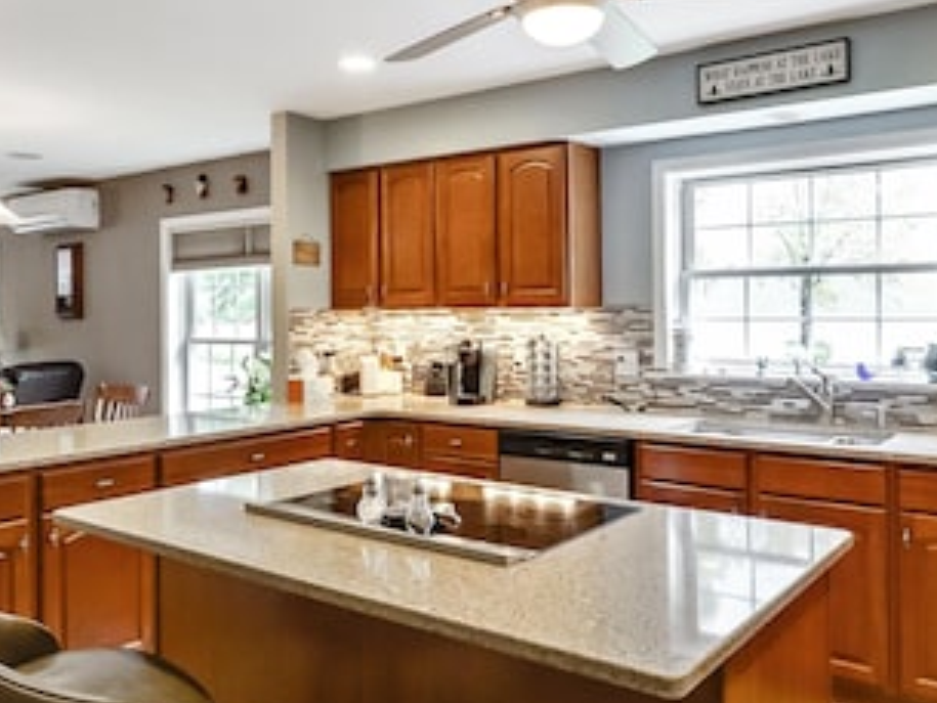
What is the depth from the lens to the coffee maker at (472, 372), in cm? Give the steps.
Edge pixels: (472, 339), (472, 405)
Real size across the view ≈ 33.1 cm
Apparent size = 405 - 339 = 66 px
Focal length ≈ 900 px
Distance from the camera = focal length × real size / apparent size = 900 × 33.1 / 66 = 451.4 cm
